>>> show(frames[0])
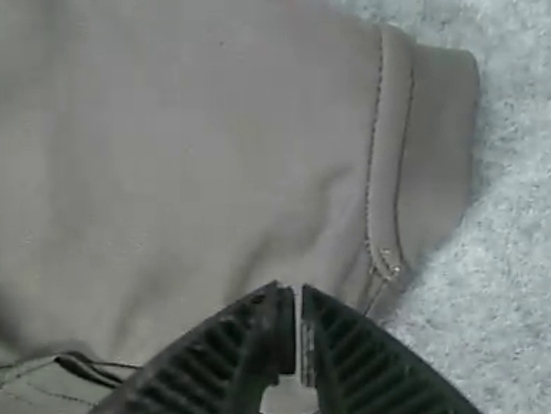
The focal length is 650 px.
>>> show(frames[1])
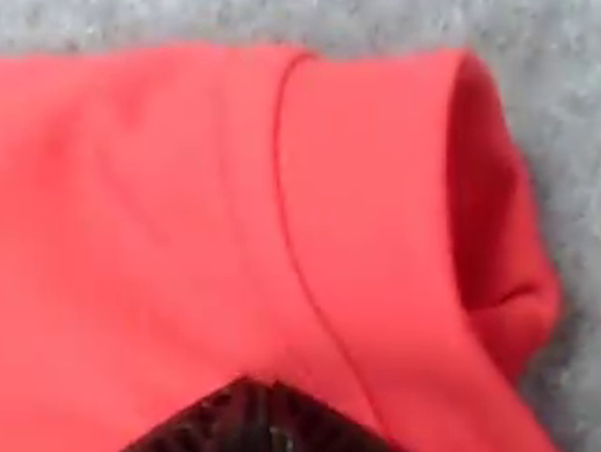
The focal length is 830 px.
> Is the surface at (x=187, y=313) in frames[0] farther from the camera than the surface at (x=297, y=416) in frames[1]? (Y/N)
Y
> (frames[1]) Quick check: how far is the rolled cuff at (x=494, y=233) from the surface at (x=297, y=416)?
3.7 centimeters
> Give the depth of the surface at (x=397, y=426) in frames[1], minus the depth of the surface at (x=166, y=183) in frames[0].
-7.1 centimeters
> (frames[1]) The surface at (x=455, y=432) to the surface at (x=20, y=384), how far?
6.7 centimeters
